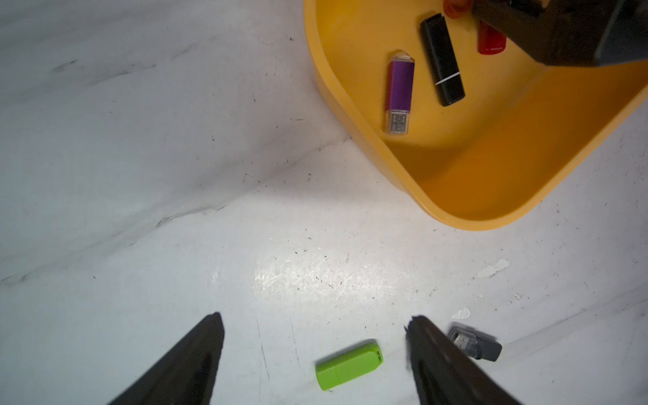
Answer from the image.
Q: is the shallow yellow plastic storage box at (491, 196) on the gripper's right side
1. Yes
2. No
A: 1. Yes
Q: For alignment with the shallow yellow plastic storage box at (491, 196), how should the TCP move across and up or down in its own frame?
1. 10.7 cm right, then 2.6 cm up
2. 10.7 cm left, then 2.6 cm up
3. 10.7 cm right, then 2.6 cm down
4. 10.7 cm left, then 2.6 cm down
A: 1. 10.7 cm right, then 2.6 cm up
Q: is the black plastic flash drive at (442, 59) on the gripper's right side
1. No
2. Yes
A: 2. Yes
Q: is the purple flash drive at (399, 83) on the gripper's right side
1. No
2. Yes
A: 2. Yes
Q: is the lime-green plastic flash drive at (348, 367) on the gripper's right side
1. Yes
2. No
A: 1. Yes
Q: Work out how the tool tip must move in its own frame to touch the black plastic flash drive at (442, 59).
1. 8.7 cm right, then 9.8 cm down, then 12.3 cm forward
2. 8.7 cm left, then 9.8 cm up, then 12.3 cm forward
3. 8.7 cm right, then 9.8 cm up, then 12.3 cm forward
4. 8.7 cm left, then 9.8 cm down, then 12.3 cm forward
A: 3. 8.7 cm right, then 9.8 cm up, then 12.3 cm forward
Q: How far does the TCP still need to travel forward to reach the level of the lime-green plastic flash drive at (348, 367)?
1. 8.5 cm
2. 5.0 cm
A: 2. 5.0 cm
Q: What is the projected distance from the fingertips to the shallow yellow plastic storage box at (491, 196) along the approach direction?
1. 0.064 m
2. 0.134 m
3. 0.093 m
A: 1. 0.064 m
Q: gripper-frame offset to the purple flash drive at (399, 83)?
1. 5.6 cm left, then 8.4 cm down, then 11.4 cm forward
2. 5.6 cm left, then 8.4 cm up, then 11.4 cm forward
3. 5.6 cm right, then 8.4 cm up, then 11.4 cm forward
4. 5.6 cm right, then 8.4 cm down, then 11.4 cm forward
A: 3. 5.6 cm right, then 8.4 cm up, then 11.4 cm forward
